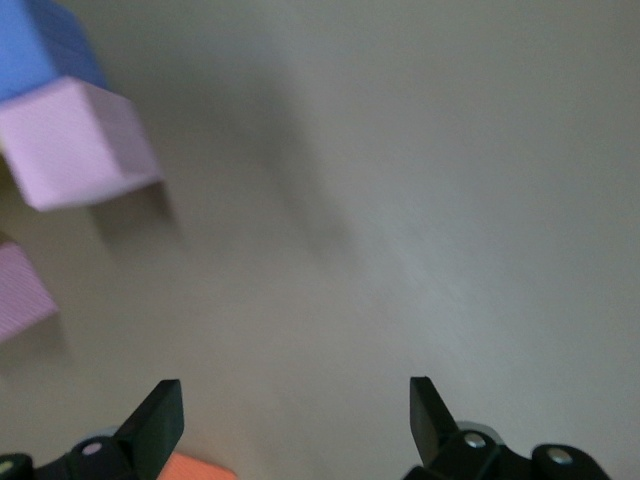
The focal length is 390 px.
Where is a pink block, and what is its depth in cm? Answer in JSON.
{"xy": [74, 140], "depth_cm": 21.8}
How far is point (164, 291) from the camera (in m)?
0.31
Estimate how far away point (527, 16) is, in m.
0.27
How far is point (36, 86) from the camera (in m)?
0.22
